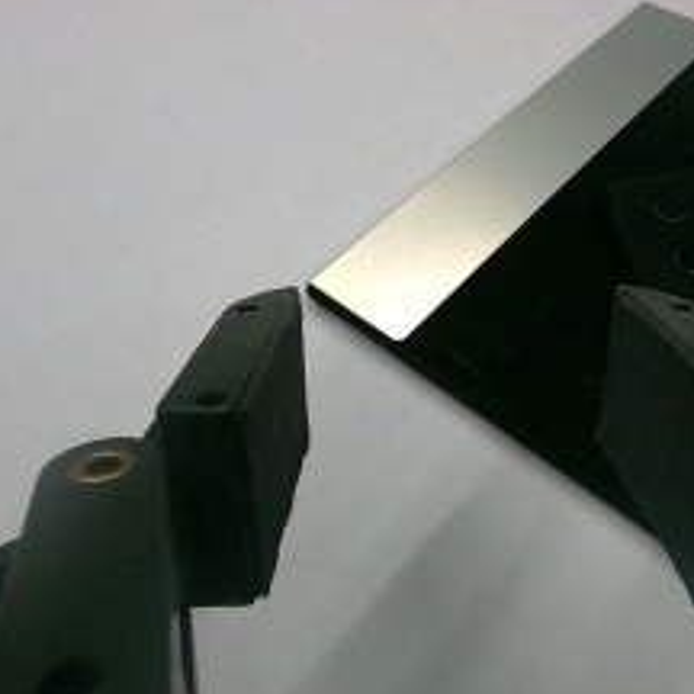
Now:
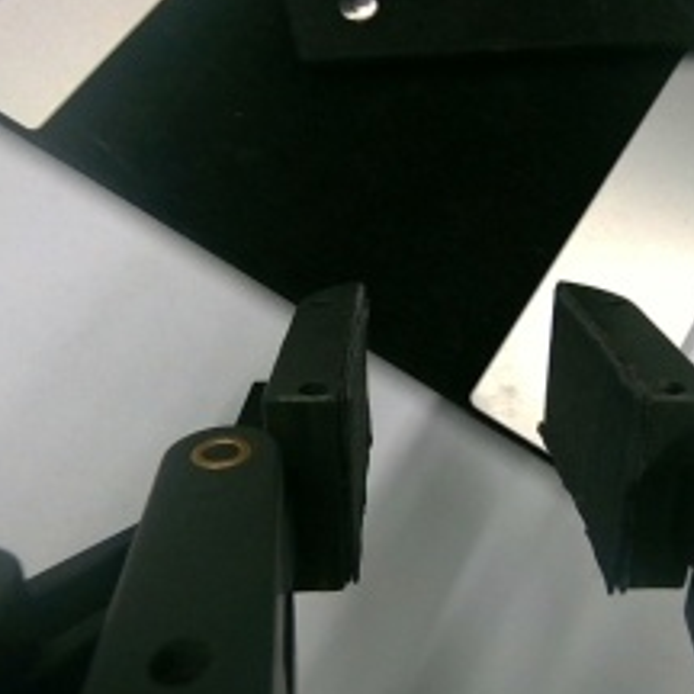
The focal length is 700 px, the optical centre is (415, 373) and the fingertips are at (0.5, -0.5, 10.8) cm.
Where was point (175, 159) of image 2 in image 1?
[525, 378]
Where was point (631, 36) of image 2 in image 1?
out of view
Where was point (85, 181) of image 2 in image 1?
[441, 392]
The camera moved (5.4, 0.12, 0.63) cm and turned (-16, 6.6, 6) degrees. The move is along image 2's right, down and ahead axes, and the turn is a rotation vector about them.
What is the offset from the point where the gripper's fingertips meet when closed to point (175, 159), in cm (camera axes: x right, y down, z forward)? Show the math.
Same point in image 1: (525, 378)
Lens distortion: small
Without the rotation = (525, 378) rotated by (16, -6.6, -6) degrees = (435, 171)
Disparity in x = 435 − 175 = 260 px
Pixels from centre = 435 − 415 = 20 px
Depth = (focal length × move right − pixels from centre × move ahead) / disparity = (700 × 5.4 − 20 × 0.63) / 260 = (3780 − 12.6) / 260 = 3767.4 / 260 = 14.5 cm
Right of the camera = (x − centre x) × depth / focal length = (175 − 415) × 14.5 / 700 = -5.0 cm
Down from the camera = (y − centre y) × depth / focal length = (159 − 373) × 14.5 / 700 = -4.4 cm
From the fingertips = (right, down, depth) − fingertips = (-5.0, -4.4, 14.5) − (0.5, -0.5, 10.8) = (-5.5, -3.9, 3.7) cm
Between the fingers? no
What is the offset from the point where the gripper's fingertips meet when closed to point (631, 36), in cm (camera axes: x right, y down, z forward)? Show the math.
Same point in image 1: out of view, so can't triangulate
Depth ≈ 15.9 cm
Right of the camera = (x − centre x) × depth / focal length = (631 − 415) × 15.9 / 700 = 4.9 cm
Down from the camera = (y − centre y) × depth / focal length = (36 − 373) × 15.9 / 700 = -7.7 cm
From the fingertips = (right, down, depth) − fingertips = (4.9, -7.7, 15.9) − (0.5, -0.5, 10.8) = (4.4, -7.2, 5.1) cm
Between the fingers? no
